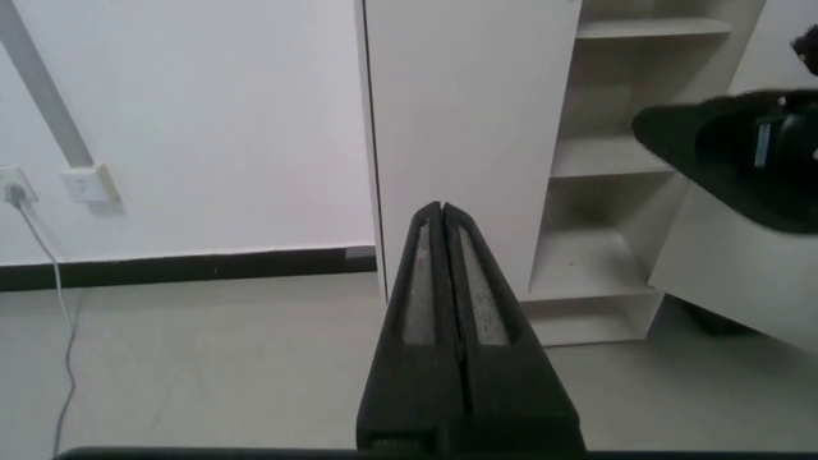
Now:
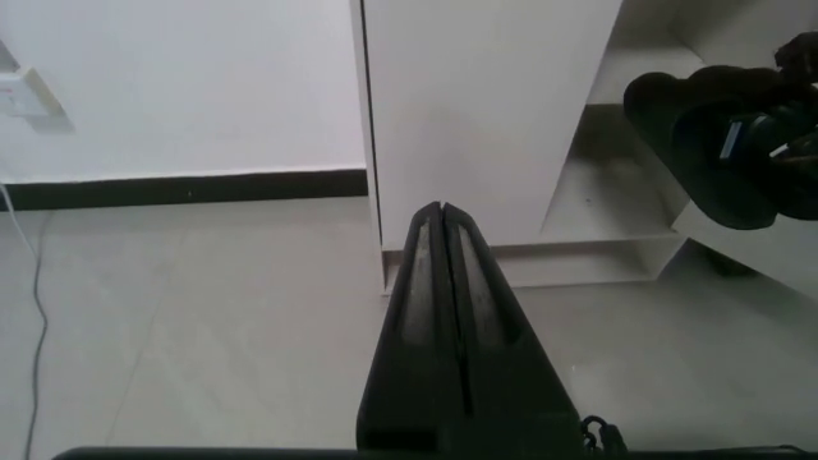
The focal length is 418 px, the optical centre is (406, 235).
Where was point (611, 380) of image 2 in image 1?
[612, 433]
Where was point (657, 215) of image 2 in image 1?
[635, 273]
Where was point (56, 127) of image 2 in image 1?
[112, 211]
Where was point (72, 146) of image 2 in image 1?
[120, 228]
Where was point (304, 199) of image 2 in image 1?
[318, 274]
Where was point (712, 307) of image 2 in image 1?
[703, 363]
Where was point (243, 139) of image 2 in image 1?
[268, 220]
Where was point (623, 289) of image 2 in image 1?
[615, 348]
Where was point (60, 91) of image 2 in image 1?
[121, 182]
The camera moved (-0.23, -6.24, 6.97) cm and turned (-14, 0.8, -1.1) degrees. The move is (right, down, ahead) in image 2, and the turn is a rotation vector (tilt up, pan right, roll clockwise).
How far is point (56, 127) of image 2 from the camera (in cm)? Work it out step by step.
Same point in image 1: (112, 211)
Lens distortion: small
Corrected for the turn = (112, 211) rotated by (14, -0.8, 1.1) degrees = (90, 98)
Parallax in x = 90 − 56 = 34 px
Pixels from centre = 90 − 406 = -316 px
Depth = (focal length × move right − pixels from centre × move ahead) / parallax = (418 × (-0.23) − (-316) × 6.97) / 34 = (-96.14 − (-2202.52)) / 34 = 2106.38 / 34 = 62.0 cm
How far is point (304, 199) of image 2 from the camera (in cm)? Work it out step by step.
Same point in image 1: (318, 274)
Lens distortion: small
Corrected for the turn = (318, 274) rotated by (14, -0.8, 1.1) degrees = (311, 169)
Parallax in y = 169 − 199 = -30 px
Pixels from centre = 169 − 235 = -66 px
Depth = (focal length × move down − pixels from centre × move ahead) / parallax = (418 × (-6.24) − (-66) × 6.97) / (-30) = (-2608.32 − (-460.02)) / (-30) = -2148.3 / (-30) = 71.6 cm
